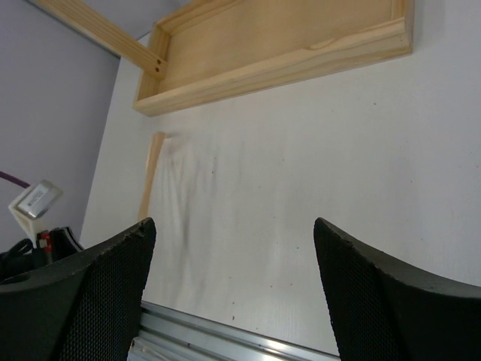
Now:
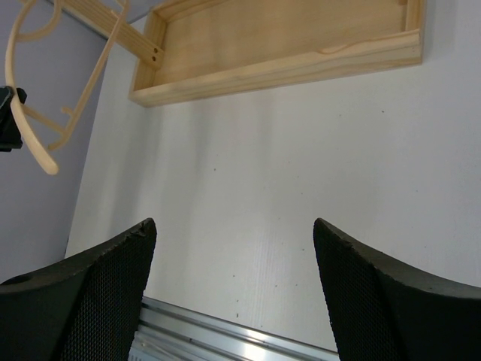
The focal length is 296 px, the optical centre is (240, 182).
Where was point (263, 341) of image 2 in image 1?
[259, 344]
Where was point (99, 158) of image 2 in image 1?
[107, 168]
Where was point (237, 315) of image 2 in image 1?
[233, 317]
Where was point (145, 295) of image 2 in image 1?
[145, 299]
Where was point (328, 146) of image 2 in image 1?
[321, 142]
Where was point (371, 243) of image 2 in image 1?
[366, 238]
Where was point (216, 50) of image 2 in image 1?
[214, 57]
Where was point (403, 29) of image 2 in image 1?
[389, 19]
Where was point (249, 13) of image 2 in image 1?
[245, 20]
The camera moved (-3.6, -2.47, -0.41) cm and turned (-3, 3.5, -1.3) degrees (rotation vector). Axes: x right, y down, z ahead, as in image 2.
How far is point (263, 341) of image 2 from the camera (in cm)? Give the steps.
Match in image 1: (259, 344)
Lens distortion: small
Corrected for the turn = (259, 344) rotated by (3, -3.5, 1.3) degrees = (237, 324)
Disparity in x = 237 - 263 = -26 px
Pixels from centre = 237 - 240 = -3 px
Depth = (focal length * move right - pixels from centre * move ahead) / disparity = (296 * (-3.6) - (-3) * (-0.41)) / (-26) = (-1065.6 - 1.23) / (-26) = -1066.83 / (-26) = 41.0 cm
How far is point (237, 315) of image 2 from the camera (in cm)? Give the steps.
Match in image 1: (233, 317)
Lens distortion: small
Corrected for the turn = (233, 317) rotated by (3, -3.5, 1.3) degrees = (212, 299)
Disparity in x = 212 - 237 = -25 px
Pixels from centre = 212 - 240 = -28 px
Depth = (focal length * move right - pixels from centre * move ahead) / disparity = (296 * (-3.6) - (-28) * (-0.41)) / (-25) = (-1065.6 - 11.48) / (-25) = -1077.08 / (-25) = 43.1 cm
